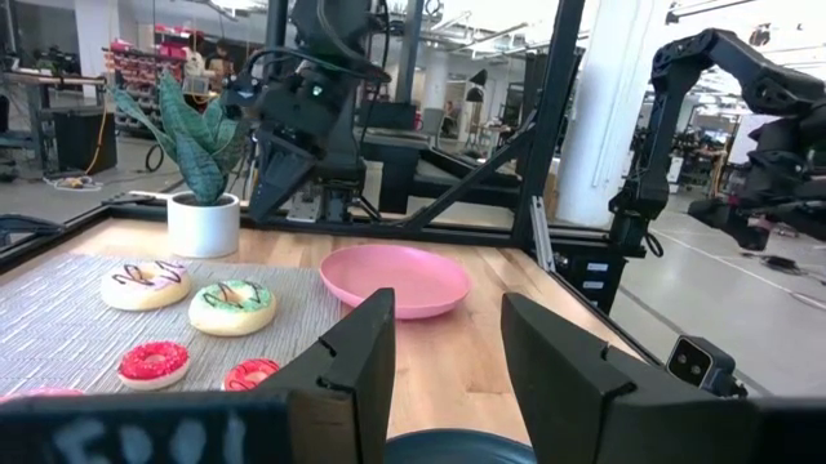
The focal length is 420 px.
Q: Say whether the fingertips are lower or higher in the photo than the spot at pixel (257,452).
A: higher
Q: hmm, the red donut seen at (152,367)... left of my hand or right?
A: left
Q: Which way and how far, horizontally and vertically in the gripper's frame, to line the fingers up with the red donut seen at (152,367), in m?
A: 0.218 left, then 0.153 down
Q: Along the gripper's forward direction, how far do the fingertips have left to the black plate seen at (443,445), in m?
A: 0.133
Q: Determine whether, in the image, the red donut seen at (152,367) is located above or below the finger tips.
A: below
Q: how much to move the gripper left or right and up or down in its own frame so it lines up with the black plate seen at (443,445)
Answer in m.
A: 0.009 right, then 0.188 down
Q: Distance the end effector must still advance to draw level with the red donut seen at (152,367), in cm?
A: 17.3
